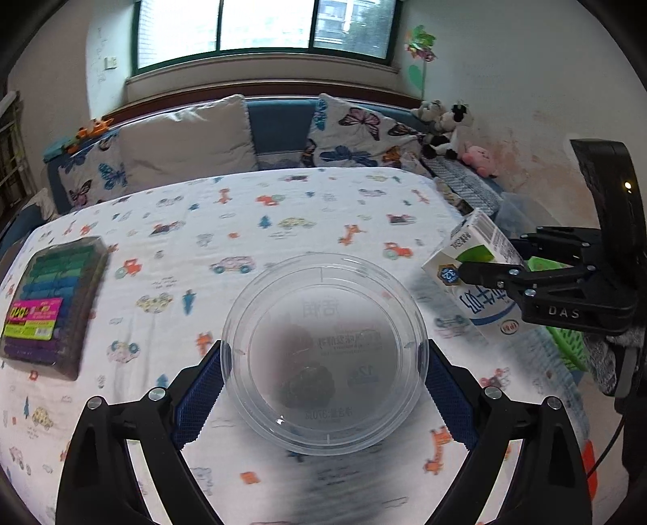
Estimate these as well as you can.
How far does the point at (443, 150) lie from the point of view of this shot? [inches] Just the number. 41.8
Give me the range from the camera to the point at (381, 434). [inches] Just the number. 3.7
Kindly provide the distance between the point at (381, 434) and the point at (526, 279). [inches] Just the number. 4.8
depth from camera for the point at (416, 94)
[inches] Just the number. 50.7
depth of the point at (526, 279)
[inches] Just the number. 4.5
How far away from the viewer does the point at (525, 230) sit? [inches] Just the number. 25.8
the depth at the point at (171, 326)? [inches] Just the number. 8.8
